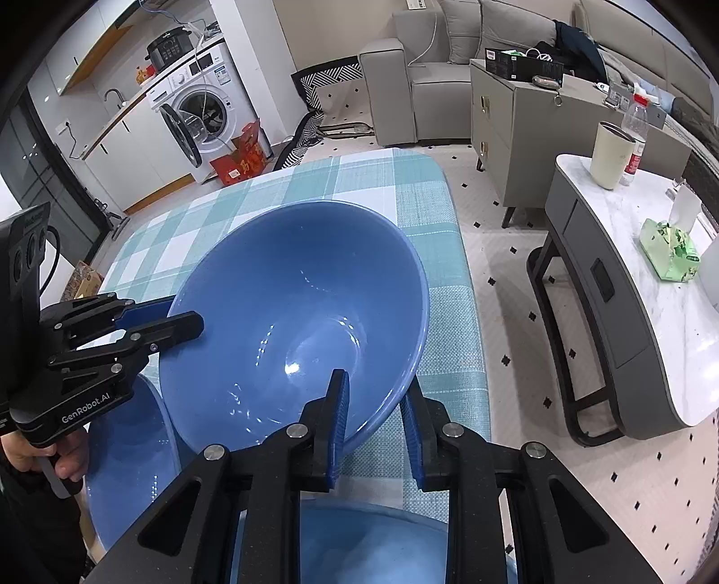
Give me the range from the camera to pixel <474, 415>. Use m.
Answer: 0.167 metres
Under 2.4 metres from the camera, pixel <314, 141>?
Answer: yes
